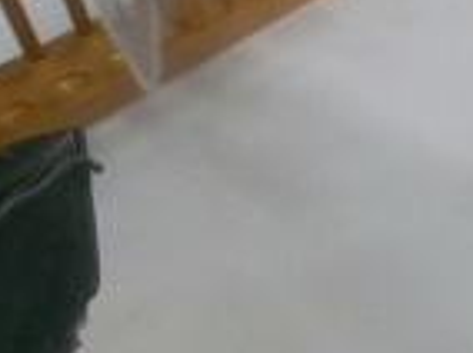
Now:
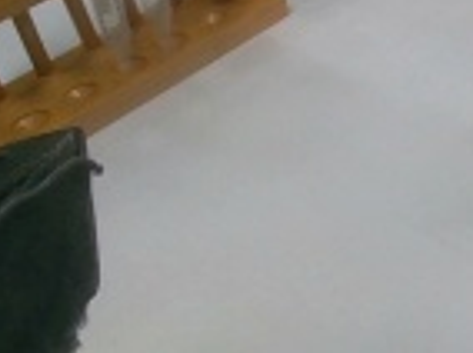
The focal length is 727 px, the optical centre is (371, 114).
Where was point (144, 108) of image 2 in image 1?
[187, 76]
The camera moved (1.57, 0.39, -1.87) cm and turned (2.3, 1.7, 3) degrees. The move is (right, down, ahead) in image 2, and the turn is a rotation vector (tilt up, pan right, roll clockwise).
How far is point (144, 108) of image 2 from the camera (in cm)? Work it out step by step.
Match in image 1: (187, 76)
Lens distortion: small
Corrected for the turn = (187, 76) rotated by (-2.3, -1.7, -3) degrees = (163, 115)
Parallax in x = 163 − 144 = 19 px
Pixels from centre = 163 − 371 = -208 px
Depth = (focal length × move right − pixels from centre × move ahead) ÷ parallax = (727 × 1.57 − (-208) × (-1.87)) ÷ 19 = (1141.39 − 388.96) ÷ 19 = 752.43 ÷ 19 = 39.6 cm
